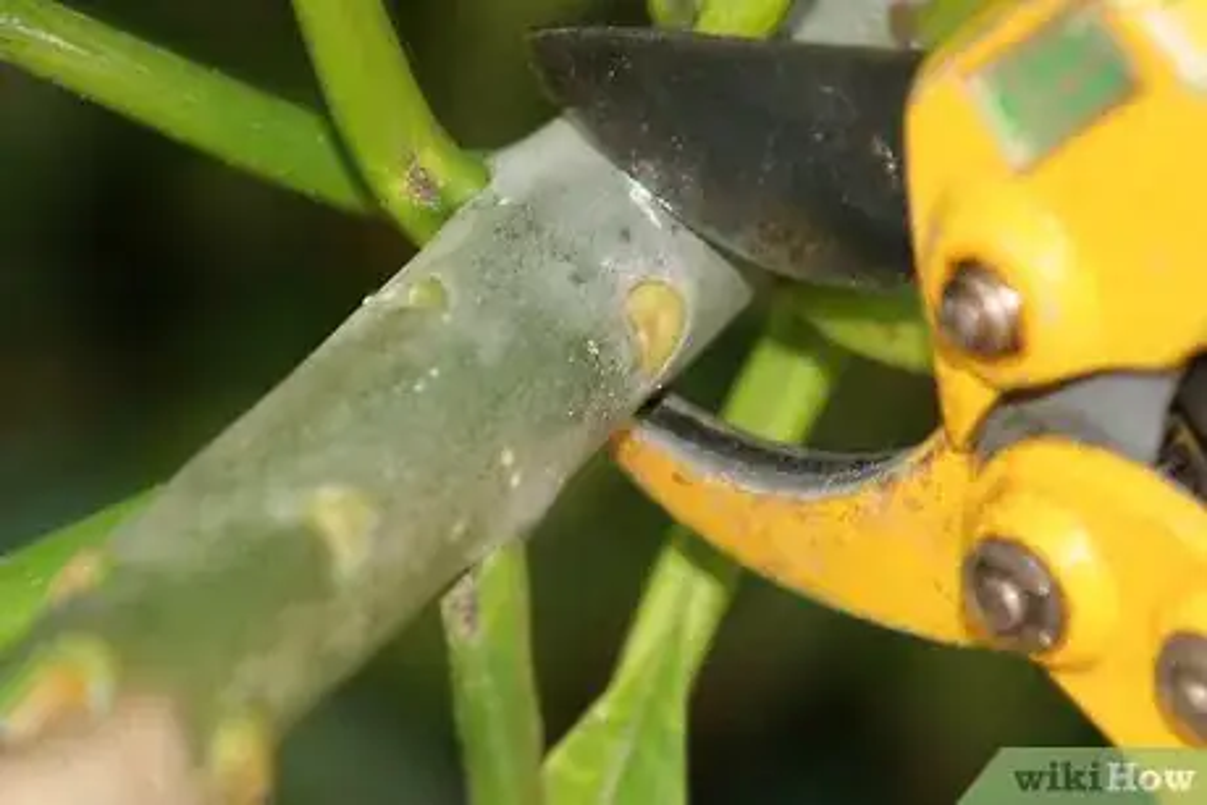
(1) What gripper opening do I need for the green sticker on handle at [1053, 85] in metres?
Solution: 0.009
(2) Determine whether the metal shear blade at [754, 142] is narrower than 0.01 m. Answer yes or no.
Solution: no
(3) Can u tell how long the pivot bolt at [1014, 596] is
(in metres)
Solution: 0.011
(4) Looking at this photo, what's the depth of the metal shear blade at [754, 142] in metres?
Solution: 0.320
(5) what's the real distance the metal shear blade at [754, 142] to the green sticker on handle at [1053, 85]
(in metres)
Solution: 0.038
